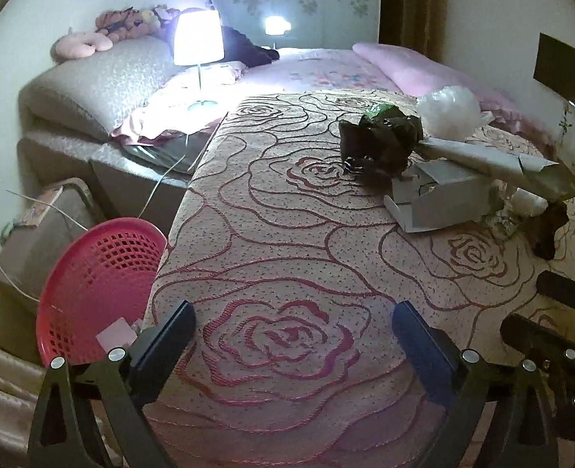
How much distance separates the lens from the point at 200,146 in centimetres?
68.0

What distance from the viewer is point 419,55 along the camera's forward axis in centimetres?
126.1

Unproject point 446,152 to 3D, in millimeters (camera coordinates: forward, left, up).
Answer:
(151, -120, 63)

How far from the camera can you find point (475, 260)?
0.429ft

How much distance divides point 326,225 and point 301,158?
78 millimetres

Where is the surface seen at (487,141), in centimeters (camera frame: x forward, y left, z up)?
(26.0, -29.8, 14.0)

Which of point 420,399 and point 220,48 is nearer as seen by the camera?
point 420,399

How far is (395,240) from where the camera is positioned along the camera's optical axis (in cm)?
14.3

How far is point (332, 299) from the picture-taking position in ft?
0.392

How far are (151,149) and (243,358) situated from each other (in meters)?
0.786

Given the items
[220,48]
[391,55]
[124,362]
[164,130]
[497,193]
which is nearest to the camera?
[124,362]

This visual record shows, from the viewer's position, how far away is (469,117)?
7.69 inches

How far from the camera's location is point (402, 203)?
0.155 m

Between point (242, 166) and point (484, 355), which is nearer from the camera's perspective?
point (484, 355)

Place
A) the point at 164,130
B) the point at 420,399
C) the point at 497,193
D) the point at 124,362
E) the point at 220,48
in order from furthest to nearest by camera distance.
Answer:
the point at 164,130, the point at 220,48, the point at 497,193, the point at 420,399, the point at 124,362

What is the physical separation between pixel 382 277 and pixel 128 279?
331 millimetres

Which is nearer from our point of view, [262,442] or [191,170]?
[262,442]

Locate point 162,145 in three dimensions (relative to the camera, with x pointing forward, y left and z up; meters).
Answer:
(0.675, 0.398, 0.281)

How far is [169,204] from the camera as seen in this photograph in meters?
0.746

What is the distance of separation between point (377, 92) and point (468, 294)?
0.426 m

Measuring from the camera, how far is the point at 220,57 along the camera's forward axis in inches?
23.87

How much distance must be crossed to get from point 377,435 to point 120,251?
12.97 inches

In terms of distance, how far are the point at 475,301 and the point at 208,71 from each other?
1250 mm
